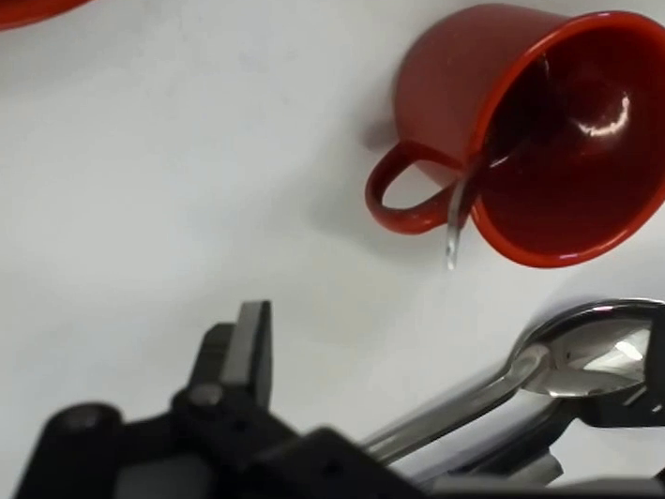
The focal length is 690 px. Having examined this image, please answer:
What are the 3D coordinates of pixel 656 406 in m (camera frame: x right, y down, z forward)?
(0.188, 0.091, 0.402)

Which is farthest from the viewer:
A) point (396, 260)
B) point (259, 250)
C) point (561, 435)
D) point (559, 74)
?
point (561, 435)

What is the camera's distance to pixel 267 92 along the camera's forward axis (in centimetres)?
28.2

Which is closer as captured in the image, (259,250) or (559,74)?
(559,74)

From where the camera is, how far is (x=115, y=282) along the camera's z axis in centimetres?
29.8

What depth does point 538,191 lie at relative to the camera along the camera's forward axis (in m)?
0.287

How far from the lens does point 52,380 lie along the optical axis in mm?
309

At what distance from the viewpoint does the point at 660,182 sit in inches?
10.03

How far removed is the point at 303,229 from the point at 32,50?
131 mm

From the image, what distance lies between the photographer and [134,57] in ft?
0.857

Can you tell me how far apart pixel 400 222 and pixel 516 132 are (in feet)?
0.252

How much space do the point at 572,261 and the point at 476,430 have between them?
0.573 ft

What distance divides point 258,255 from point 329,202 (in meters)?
0.040

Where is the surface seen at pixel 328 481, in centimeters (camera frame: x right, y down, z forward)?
(-0.1, 3.0, 8.9)

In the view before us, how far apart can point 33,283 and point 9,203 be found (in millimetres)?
37

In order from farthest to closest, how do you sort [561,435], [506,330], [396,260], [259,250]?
[561,435], [506,330], [396,260], [259,250]

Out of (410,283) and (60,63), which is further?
(410,283)

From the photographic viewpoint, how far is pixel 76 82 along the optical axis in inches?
10.19

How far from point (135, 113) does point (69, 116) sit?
0.080ft

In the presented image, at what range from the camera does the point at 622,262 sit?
37.6 centimetres

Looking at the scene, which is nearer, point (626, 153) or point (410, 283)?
point (626, 153)

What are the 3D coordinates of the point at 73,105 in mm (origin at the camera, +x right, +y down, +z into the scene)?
(-99, -55, 262)

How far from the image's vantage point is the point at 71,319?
299 millimetres
